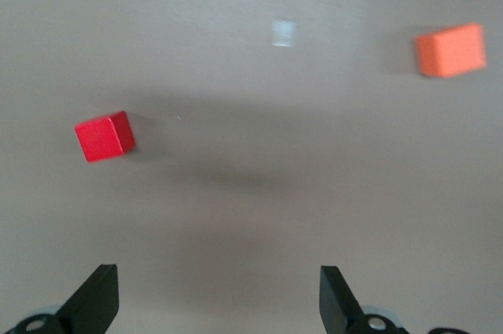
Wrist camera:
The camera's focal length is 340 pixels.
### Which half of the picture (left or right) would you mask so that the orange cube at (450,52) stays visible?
Left.

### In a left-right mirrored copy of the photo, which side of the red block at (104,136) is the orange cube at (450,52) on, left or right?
Left.

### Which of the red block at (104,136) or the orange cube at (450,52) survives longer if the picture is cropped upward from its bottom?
The orange cube.

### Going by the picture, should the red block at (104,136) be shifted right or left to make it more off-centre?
Left.

